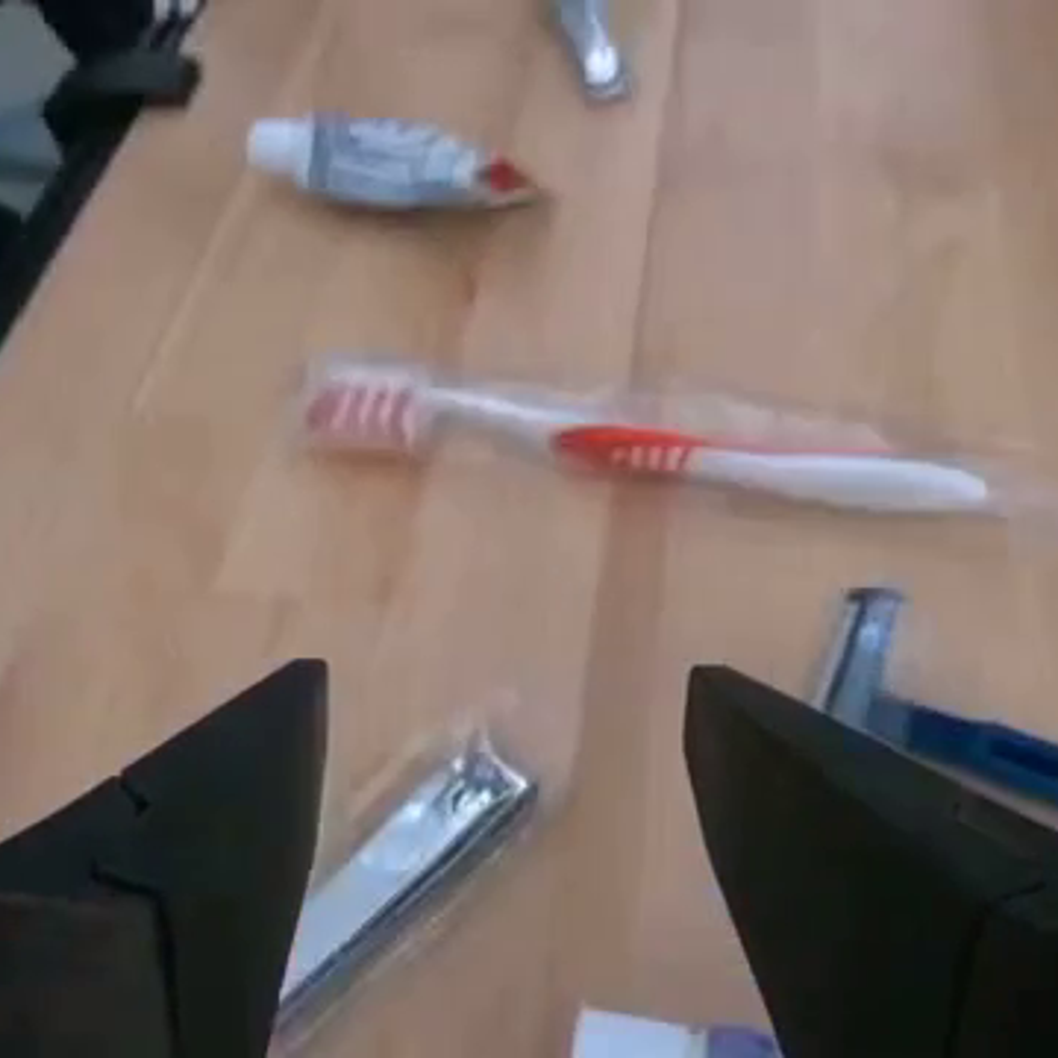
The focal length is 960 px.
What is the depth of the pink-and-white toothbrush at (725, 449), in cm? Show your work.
Real span ≈ 16.3 cm
Edge pixels: (307, 398), (984, 481)
Span in pixels = sqrt((984 - 307)^2 + (481 - 398)^2) = 682 px
Distance = focal length * real span / span in pixels = 960 * 16.3 / 682 = 22.9 cm
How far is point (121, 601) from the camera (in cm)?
23.6
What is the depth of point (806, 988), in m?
0.079
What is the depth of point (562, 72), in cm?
32.3
